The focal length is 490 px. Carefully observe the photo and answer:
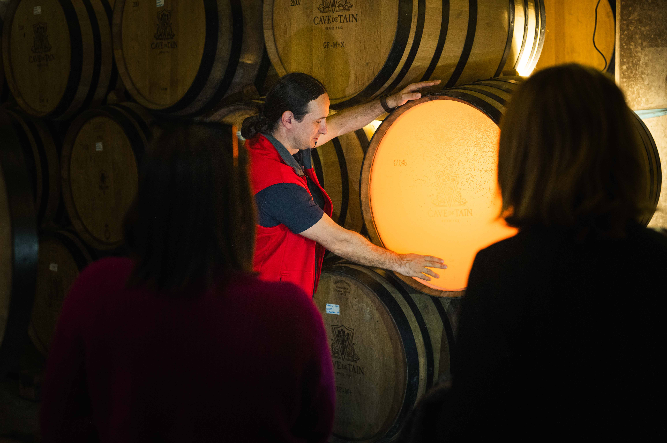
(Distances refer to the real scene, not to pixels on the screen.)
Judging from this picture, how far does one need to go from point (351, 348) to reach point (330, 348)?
0.41 ft

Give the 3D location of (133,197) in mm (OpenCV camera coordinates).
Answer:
(-1274, -156, 3127)

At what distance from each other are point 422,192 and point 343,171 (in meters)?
0.69

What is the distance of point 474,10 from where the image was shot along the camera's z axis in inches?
80.8

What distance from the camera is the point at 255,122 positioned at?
7.34 ft

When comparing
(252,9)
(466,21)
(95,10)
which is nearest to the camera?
(466,21)

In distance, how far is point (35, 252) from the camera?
3.64 ft

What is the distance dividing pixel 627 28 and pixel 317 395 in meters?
2.43

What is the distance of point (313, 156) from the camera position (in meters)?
2.50

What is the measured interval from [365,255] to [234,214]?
113cm

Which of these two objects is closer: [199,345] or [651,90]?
[199,345]

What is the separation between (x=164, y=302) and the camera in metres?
0.86

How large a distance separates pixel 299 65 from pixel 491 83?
0.87 meters

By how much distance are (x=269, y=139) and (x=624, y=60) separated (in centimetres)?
179

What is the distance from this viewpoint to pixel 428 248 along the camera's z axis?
6.34 feet

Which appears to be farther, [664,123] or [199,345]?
[664,123]

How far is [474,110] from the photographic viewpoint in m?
1.77

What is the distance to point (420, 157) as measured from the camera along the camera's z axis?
6.27ft

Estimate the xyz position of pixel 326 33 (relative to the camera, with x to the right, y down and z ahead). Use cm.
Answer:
(-3, -84, 218)

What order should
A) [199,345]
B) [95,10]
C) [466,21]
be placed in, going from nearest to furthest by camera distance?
[199,345]
[466,21]
[95,10]

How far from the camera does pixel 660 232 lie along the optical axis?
86 cm

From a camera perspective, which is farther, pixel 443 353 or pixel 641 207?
pixel 443 353

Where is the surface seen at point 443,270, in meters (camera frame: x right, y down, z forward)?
(0.43, 0.19, 1.92)
